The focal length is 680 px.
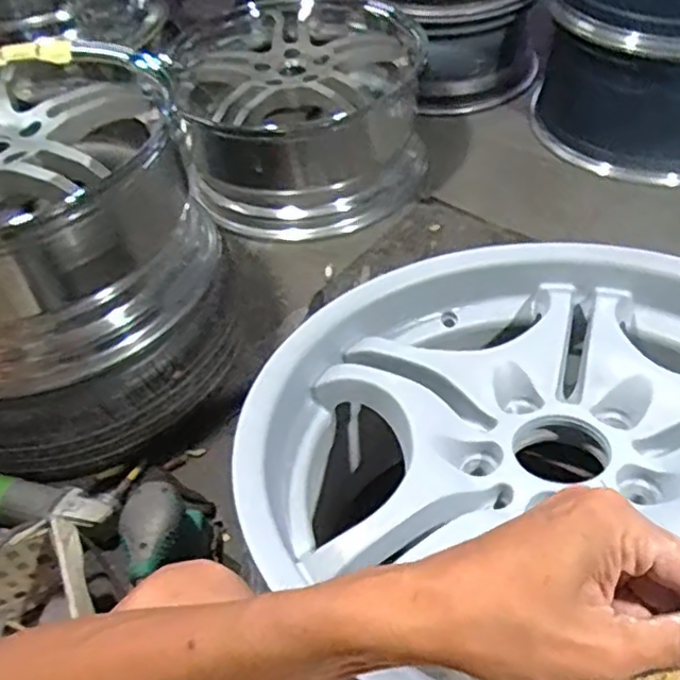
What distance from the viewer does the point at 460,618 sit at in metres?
0.235

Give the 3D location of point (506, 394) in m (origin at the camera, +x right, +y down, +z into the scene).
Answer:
(0.135, 0.046, 0.548)

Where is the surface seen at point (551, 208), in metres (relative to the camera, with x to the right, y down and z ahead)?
(0.396, -0.240, 1.295)

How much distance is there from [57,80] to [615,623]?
1136 mm

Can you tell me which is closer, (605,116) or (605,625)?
(605,625)

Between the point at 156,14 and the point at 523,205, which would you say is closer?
the point at 523,205

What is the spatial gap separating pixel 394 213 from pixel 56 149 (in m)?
0.603

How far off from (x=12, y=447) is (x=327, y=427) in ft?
1.807

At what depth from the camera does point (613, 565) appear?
24.6 cm

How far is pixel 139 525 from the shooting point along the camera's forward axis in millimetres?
758

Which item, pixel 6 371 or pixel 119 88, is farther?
pixel 119 88

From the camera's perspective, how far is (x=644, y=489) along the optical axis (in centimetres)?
47.4

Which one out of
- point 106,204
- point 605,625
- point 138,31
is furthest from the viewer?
point 138,31

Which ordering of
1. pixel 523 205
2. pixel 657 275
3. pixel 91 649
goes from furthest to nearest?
1. pixel 523 205
2. pixel 657 275
3. pixel 91 649

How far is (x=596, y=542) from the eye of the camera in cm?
24.2

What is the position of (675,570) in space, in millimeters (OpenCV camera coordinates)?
(129, 89, 251)

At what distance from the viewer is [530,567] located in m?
0.240

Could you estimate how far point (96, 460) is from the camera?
3.115 feet

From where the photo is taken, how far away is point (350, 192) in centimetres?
130.3

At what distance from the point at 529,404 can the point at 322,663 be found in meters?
0.341

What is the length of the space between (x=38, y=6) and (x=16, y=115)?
64.1 cm

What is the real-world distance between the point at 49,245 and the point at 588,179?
95.0cm

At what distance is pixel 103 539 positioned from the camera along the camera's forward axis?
2.820ft
